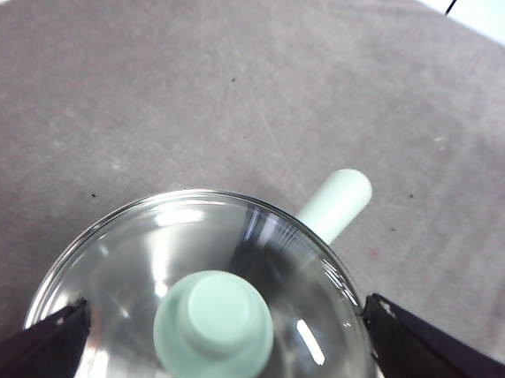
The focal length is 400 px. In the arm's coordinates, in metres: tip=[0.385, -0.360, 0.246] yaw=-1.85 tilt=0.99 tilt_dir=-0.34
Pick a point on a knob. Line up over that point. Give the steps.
Knob: pixel (214, 329)
Going straight down, the gripper lands at: (225, 340)
Error right in the picture ~ -0.004 m
Error up in the picture ~ 0.004 m
Picture right, in the arm's axes = (cos(yaw), sin(yaw)) = (cos(-1.85), sin(-1.85)) = (-0.276, -0.961)
Picture up, in the arm's axes = (-sin(yaw), cos(yaw)) = (0.961, -0.276)
Move = error right * picture right + error up * picture up = -0.004 * (-0.276, -0.961) + 0.004 * (0.961, -0.276) = (0.005, 0.003) m
Target = tip + move = (0.385, -0.360) + (0.005, 0.003) = (0.390, -0.357) m
Length of the move = sqrt(0.005**2 + 0.003**2) = 0.006 m
Lined up to begin with (within 0.02 m)? 0.006 < 0.02, so yes
